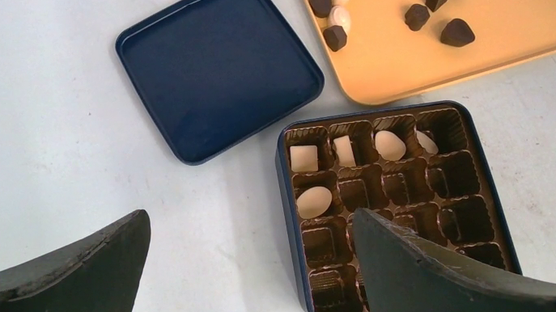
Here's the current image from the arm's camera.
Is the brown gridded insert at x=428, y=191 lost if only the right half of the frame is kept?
no

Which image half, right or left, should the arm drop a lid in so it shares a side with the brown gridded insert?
right

